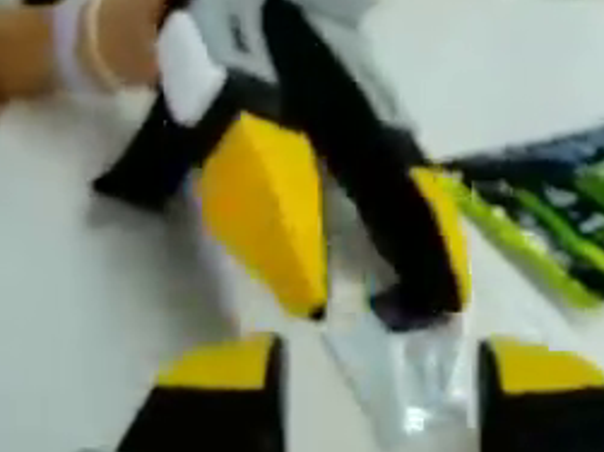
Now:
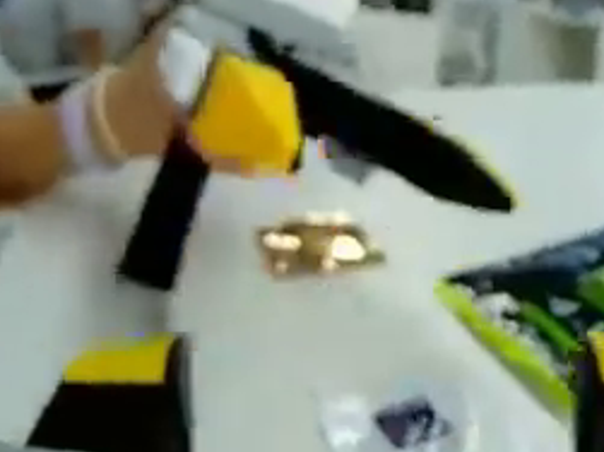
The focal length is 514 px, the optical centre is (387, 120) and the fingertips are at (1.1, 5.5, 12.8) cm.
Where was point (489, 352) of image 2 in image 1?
[486, 237]
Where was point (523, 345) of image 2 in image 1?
[521, 231]
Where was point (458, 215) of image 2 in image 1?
[450, 106]
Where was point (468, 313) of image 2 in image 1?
[463, 199]
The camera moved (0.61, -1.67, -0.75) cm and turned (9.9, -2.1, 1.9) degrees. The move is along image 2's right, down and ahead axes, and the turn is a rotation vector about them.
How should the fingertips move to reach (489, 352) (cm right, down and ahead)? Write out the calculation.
Match in image 1: (486, 237)
Lens distortion: too large to triangulate
Estimated depth ≈ 19.2 cm
Right of the camera ≈ 4.2 cm
Down from the camera ≈ 9.5 cm
Offset = (right, down, depth) - fingertips = (4.2, 9.5, 19.2) - (1.1, 5.5, 12.8) = (3.1, 4.0, 6.4) cm
Would the fingertips close on that exact spot? no
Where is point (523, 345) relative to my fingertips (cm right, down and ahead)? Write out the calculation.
Match in image 1: (521, 231)
Lens distortion: too large to triangulate
Estimated depth ≈ 19.2 cm
Right of the camera ≈ 5.6 cm
Down from the camera ≈ 9.3 cm
Offset = (right, down, depth) - fingertips = (5.6, 9.3, 19.2) - (1.1, 5.5, 12.8) = (4.5, 3.8, 6.4) cm
Would the fingertips close on that exact spot? no
